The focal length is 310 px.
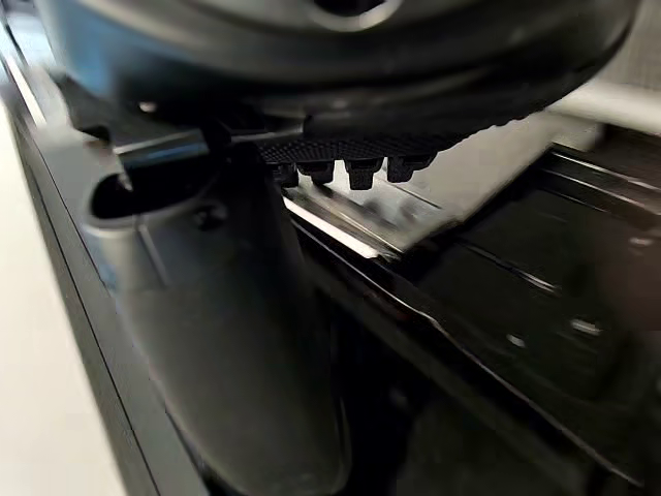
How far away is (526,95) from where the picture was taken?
2.01 inches

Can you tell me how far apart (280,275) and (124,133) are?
1.32 inches

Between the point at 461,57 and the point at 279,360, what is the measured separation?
59 mm

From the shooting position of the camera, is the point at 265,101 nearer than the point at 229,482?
Yes

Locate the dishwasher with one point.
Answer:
(538,311)

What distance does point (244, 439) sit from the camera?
0.07 meters

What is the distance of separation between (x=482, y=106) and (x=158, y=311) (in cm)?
6.4

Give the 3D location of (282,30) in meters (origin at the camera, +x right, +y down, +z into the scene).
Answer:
(-0.007, -0.028, 0.039)

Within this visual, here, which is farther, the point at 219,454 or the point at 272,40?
the point at 219,454

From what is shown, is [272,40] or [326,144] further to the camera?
[326,144]

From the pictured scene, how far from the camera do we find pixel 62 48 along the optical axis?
4.5 centimetres

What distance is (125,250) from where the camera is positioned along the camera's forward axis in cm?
4.7

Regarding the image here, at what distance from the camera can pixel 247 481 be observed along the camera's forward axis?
0.07 metres

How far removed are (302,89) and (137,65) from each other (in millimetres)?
23

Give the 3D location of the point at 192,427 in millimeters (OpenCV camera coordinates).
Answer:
(-28, 34, 61)

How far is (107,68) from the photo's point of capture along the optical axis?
0.147 ft

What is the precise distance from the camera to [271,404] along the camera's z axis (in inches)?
2.50

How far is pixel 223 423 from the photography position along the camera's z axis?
0.06 metres
